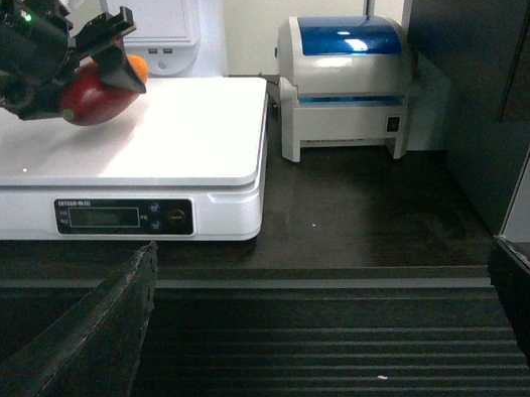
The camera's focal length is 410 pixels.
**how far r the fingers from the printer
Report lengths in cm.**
approximately 42.5 cm

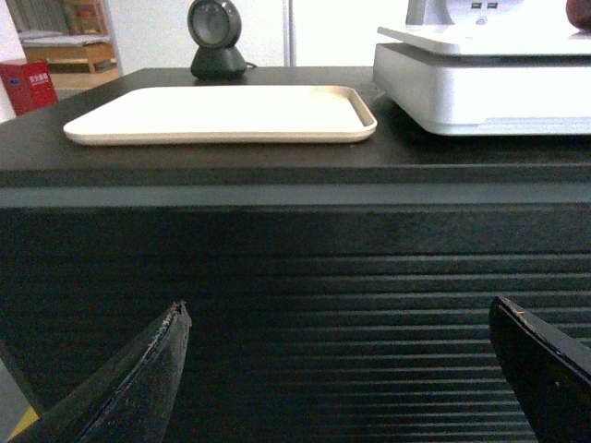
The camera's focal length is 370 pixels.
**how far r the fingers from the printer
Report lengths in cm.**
approximately 27.8 cm

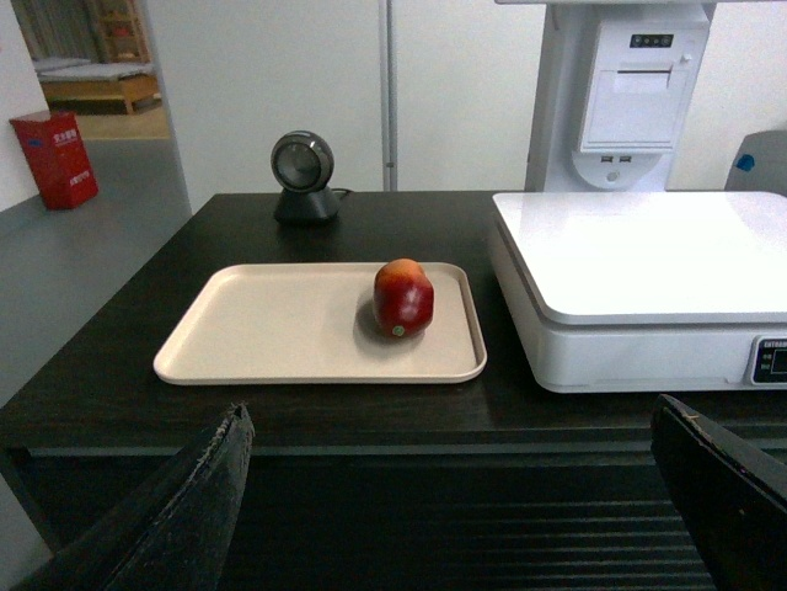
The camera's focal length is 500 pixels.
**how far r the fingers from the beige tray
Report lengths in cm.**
approximately 44.6 cm

